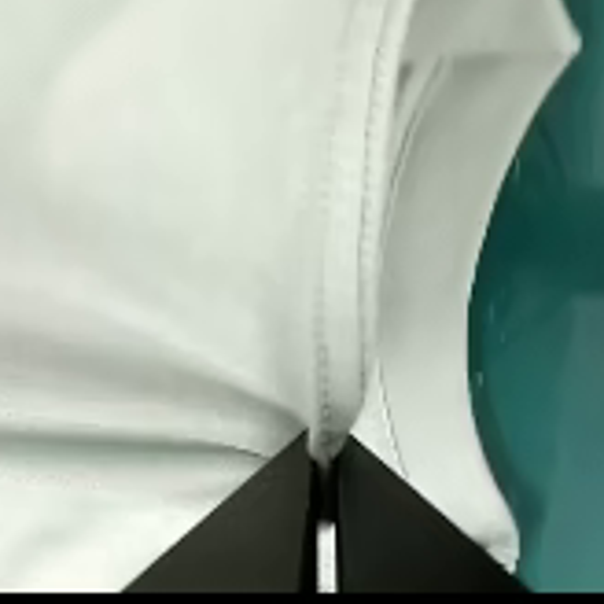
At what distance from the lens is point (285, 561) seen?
0.115 meters

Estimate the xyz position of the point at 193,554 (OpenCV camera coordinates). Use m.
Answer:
(-0.015, 0.034, 0.112)

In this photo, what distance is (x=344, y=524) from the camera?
128 millimetres

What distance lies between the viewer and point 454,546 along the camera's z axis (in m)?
0.114

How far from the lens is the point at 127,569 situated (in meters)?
0.266

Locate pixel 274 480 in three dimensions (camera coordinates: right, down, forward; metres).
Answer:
(-0.005, 0.030, 0.139)

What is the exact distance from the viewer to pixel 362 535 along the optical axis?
0.119 m

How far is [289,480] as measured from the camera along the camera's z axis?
0.456 feet

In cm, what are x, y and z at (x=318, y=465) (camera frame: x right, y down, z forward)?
(0.3, 2.9, 14.8)

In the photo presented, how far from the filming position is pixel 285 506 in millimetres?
128

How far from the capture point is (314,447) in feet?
0.506

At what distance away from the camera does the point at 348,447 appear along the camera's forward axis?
0.518 feet
